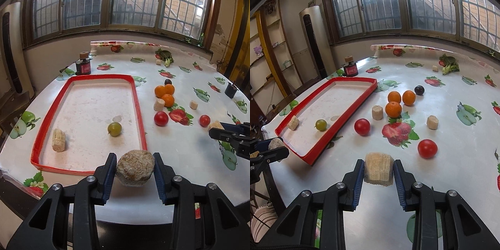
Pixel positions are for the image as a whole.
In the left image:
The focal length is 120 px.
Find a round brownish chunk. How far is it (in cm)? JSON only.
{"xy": [135, 167], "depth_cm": 9.5}
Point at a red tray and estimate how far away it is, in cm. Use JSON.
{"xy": [138, 106], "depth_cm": 26.0}
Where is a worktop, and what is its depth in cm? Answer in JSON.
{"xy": [178, 153], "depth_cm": 22.0}
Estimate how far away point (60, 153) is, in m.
0.19
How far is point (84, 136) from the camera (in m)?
0.22
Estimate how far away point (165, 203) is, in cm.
6.4
